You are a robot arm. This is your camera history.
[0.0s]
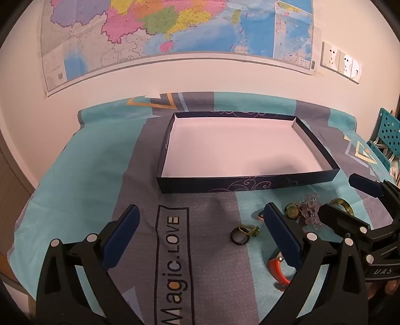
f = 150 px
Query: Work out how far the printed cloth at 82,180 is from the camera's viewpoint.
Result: 211 mm.
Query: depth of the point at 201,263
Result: 134 mm.
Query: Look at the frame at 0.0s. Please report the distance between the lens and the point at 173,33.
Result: 272 mm.
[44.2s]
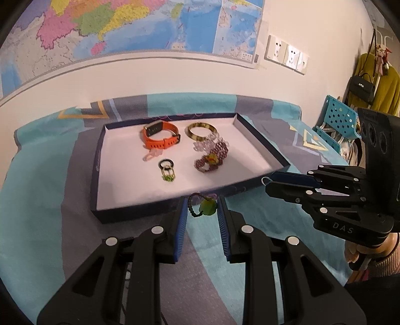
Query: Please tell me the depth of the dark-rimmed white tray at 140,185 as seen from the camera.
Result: 197 mm.
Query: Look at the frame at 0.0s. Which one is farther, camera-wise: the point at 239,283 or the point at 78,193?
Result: The point at 78,193.
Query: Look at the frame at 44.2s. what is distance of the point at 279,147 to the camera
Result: 325 mm.
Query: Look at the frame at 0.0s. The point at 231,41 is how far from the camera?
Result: 287 mm.
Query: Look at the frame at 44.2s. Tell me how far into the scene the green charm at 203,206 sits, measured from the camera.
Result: 122 mm.
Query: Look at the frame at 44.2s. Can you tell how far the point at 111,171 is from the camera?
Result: 203 mm.
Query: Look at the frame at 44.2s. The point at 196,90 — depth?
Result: 378 mm.
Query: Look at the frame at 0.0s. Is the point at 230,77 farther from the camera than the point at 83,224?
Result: Yes.
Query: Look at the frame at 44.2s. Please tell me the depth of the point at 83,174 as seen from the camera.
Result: 188 mm.
